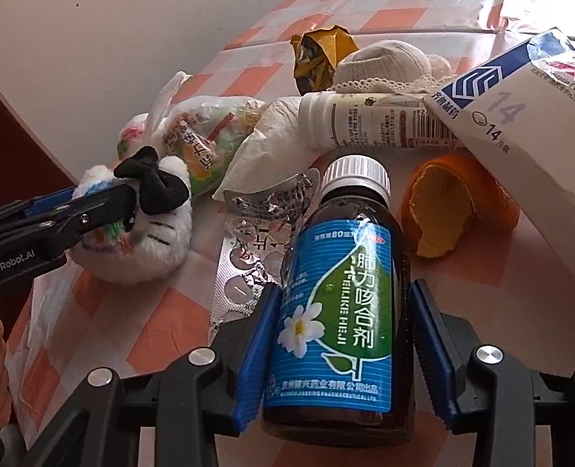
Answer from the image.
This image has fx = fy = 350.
Q: Distance of the orange peel at pixel x=451, y=212 from the lens (cm)?
A: 13.0 cm
Q: Distance of point x=351, y=316 from the lens (cm)?
A: 9.3 cm
Q: Distance of point x=408, y=296 from the lens (cm)?
A: 10.9 cm
Q: Distance of the brown syrup bottle at pixel x=339, y=304 from the lens (cm)?
A: 9.6 cm
Q: Distance of point x=572, y=76 from the lens (cm)?
A: 8.5 cm
